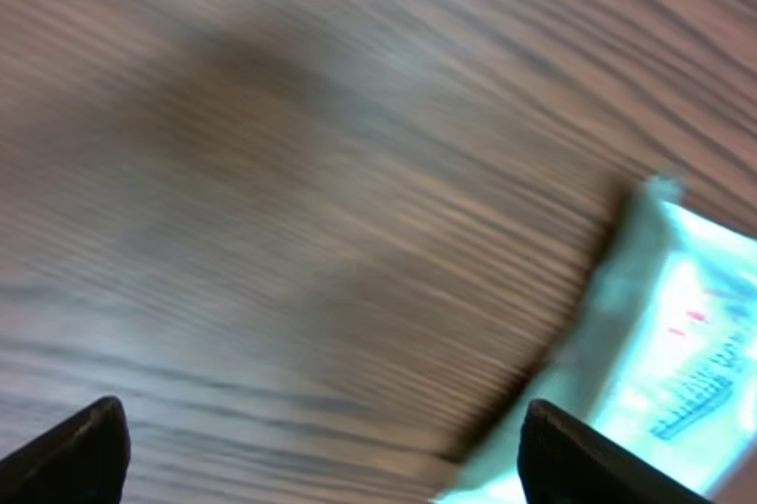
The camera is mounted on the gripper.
Where does the pale teal plastic packet near (710,302) sit laterally compared with the fingertips? Reply in plain English. The left-right offset of the pale teal plastic packet near (710,302) with respect to the end effector is 13.5 centimeters right.
how far ahead along the gripper direction is the pale teal plastic packet near (710,302)
Reply in plain English. Ignoring sideways offset, the pale teal plastic packet near (710,302) is ahead of the fingertips along the gripper's pointing direction by 8.1 centimeters.
